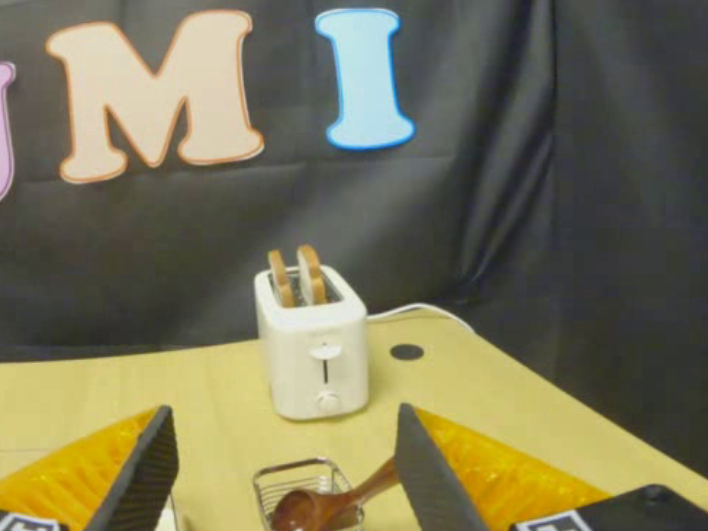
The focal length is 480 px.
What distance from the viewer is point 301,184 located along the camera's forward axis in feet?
2.711

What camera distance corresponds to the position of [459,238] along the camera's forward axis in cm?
90.3

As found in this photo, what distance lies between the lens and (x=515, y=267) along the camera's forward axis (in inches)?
37.36

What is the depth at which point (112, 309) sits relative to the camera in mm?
772

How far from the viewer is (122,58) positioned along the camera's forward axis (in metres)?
0.658

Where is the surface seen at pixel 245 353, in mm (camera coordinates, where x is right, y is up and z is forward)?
(-171, -164, 730)

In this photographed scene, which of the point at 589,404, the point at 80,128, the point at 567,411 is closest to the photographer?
the point at 567,411

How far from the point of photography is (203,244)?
794mm

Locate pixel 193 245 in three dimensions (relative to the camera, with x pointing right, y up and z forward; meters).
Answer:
(-0.282, 0.037, 0.789)

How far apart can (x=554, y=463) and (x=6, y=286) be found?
931mm

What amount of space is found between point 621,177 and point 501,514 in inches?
36.28

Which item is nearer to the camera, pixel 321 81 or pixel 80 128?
pixel 80 128

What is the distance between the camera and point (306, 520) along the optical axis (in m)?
0.313

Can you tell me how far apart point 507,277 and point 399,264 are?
0.251m

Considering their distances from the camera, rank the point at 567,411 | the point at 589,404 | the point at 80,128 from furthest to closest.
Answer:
the point at 589,404 → the point at 80,128 → the point at 567,411

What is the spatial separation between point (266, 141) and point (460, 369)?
1.791ft

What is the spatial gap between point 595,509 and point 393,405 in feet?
1.779

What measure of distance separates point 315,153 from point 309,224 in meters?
0.148

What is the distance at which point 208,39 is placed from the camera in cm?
70.9

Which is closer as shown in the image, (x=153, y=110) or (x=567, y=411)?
(x=567, y=411)

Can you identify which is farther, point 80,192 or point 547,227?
point 547,227

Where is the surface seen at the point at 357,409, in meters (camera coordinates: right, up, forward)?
(0.009, -0.215, 0.588)

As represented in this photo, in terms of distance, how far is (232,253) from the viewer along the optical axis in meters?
0.818
